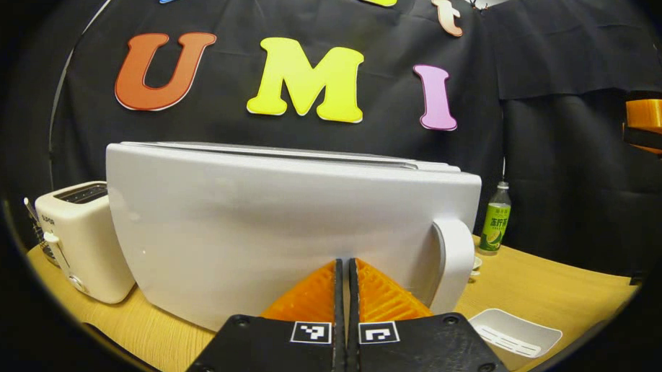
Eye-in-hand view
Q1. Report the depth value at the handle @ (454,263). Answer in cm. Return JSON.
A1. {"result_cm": 12.7}

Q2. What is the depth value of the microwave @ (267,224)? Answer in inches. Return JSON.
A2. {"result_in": 5.2}

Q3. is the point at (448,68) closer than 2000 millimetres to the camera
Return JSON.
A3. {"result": true}

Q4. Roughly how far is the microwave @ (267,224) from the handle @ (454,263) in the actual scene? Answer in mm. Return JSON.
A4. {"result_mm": 121}

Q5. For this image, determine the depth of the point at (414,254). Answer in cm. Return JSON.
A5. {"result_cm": 15.0}

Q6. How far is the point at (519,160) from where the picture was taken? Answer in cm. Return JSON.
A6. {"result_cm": 74.3}

